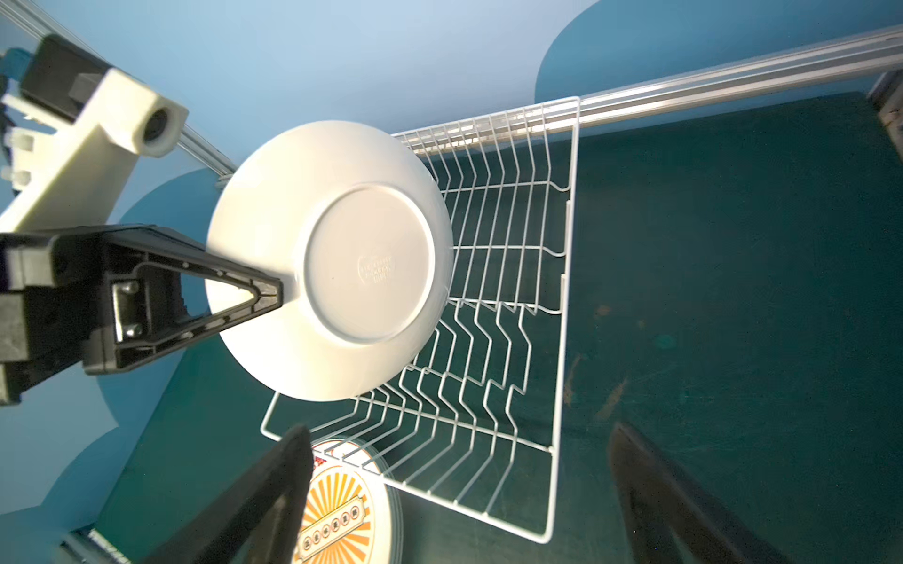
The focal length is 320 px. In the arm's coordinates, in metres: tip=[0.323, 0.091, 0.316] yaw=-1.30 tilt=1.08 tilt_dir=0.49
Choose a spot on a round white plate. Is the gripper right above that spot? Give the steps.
Round white plate: at (371, 264)
Where the gripper would land: (561, 473)
Offset right in the image: about -0.092 m
Offset up in the image: about 0.118 m
Image right, in the arm's axes = (cos(yaw), sin(yaw)) = (cos(-1.30), sin(-1.30)) = (0.267, -0.964)
Image up, in the arm's axes = (-sin(yaw), cos(yaw)) = (0.964, 0.267)
Move = offset right * image right + offset up * image up = -0.092 * (0.267, -0.964) + 0.118 * (0.964, 0.267) = (0.089, 0.120) m
New position = tip + move = (0.323, 0.091) + (0.089, 0.120) = (0.412, 0.211) m
Length of the move = sqrt(0.089^2 + 0.120^2) = 0.149 m
Lined up (within 0.02 m)? 0.149 >= 0.02, so no
